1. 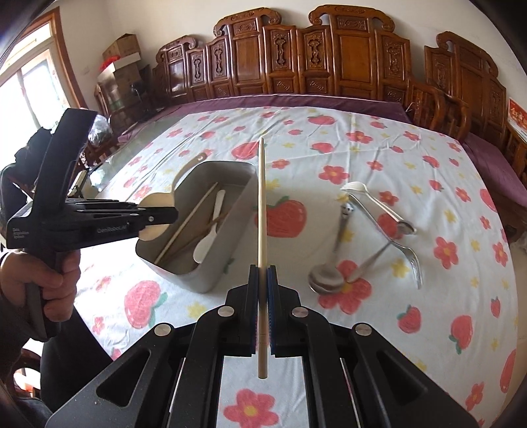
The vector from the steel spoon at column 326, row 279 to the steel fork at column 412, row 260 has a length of 13.1 cm.
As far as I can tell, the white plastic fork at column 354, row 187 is 30.0 cm from the camera.
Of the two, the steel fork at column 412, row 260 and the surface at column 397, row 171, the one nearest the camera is the steel fork at column 412, row 260.
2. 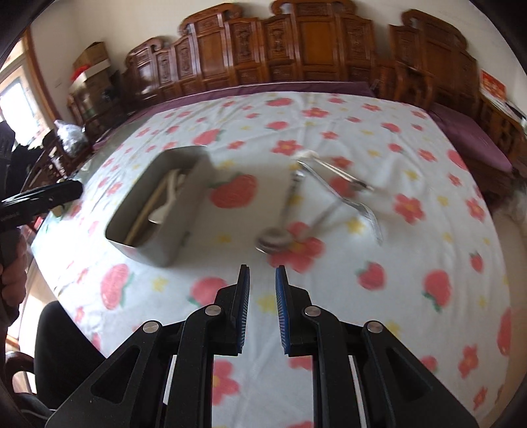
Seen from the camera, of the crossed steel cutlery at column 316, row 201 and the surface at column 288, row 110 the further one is the surface at column 288, row 110.
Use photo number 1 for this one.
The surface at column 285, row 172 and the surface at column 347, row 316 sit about 27.4 cm from each other.
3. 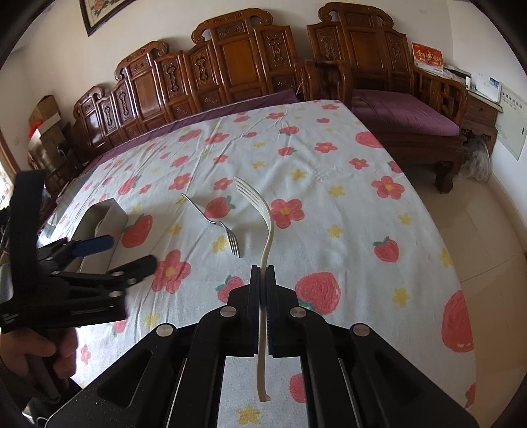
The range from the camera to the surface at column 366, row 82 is 92.2 cm.
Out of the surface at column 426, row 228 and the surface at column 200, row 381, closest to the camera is the surface at column 200, row 381.
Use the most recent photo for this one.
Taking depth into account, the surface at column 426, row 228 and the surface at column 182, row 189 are 42.6 cm apart.
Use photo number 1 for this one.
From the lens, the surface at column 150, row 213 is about 17.4 cm away.
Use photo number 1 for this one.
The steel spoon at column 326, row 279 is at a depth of 21.8 cm.
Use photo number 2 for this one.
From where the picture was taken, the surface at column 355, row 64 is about 82.5 cm away.
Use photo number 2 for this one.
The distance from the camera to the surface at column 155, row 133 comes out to 57.2 cm.
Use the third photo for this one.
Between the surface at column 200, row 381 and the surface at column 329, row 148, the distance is 41.0 cm.
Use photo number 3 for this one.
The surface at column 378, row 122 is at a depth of 62.5 cm.
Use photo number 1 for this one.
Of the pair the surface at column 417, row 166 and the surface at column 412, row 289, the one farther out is the surface at column 417, row 166.
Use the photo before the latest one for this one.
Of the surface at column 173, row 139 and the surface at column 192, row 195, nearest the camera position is the surface at column 192, row 195.
